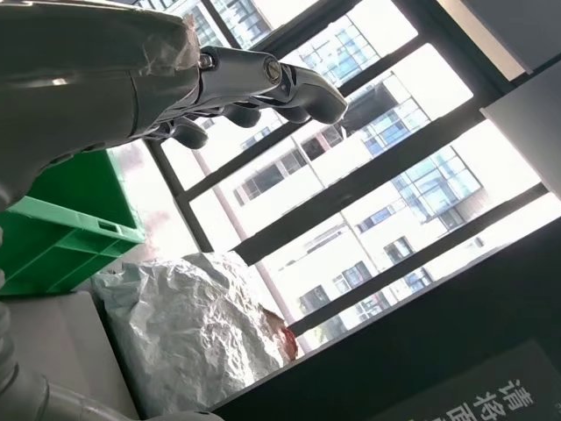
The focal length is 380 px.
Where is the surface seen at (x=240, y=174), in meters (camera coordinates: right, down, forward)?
(-0.330, -0.289, 3.067)

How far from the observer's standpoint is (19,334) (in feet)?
0.84

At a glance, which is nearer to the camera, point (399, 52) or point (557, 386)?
point (557, 386)

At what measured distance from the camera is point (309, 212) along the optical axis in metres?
2.86

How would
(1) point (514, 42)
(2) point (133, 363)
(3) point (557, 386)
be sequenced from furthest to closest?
(1) point (514, 42)
(2) point (133, 363)
(3) point (557, 386)

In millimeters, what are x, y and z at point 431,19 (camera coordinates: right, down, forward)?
(1037, -1316, 2668)

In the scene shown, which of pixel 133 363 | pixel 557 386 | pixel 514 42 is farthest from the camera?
pixel 514 42

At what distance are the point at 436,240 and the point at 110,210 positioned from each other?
2.60m

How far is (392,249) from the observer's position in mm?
2723

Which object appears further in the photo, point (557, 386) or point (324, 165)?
point (324, 165)

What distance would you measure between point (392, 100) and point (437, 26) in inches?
21.92

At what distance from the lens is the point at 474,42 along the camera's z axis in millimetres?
2557

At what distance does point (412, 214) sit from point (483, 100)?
0.86m

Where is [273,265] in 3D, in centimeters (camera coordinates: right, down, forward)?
(-6.3, 42.7, 293.5)

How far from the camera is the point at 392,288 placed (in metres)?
2.70

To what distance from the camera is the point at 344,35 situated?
284.4cm

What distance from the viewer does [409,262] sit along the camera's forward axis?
2.67 metres

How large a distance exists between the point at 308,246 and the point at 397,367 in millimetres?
2647

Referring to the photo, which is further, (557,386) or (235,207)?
(235,207)

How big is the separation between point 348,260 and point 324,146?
0.88m

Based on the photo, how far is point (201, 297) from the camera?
0.45m

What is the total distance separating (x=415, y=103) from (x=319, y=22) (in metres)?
0.94

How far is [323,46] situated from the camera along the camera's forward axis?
9.455ft
